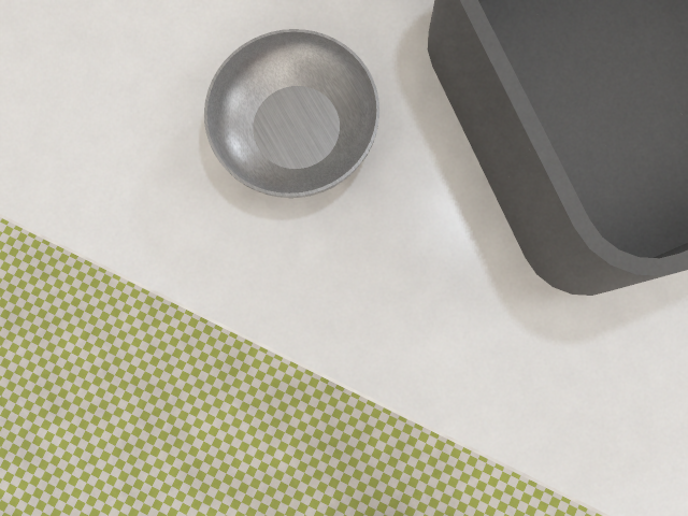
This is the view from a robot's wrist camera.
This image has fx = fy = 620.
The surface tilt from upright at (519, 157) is 0 deg.
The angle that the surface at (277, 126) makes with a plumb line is 90 deg.
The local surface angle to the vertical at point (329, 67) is 51 deg.
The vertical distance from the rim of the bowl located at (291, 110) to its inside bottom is 25 millimetres.
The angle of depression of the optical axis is 81 deg.
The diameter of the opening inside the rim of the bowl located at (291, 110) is 97 millimetres.
